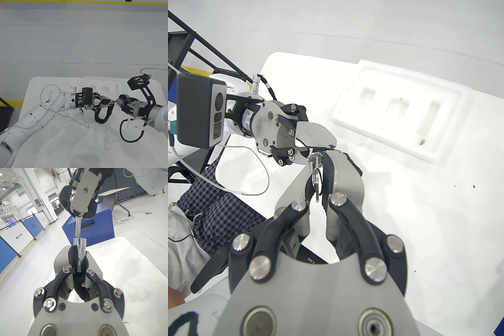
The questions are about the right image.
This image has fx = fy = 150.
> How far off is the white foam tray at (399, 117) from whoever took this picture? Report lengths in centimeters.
42.2
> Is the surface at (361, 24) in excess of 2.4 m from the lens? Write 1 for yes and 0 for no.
0
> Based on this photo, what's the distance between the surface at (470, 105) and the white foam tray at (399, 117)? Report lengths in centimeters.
19.0
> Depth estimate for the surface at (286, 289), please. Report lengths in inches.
2.0
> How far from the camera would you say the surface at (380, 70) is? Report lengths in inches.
17.3
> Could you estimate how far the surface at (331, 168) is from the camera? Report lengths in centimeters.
10.3
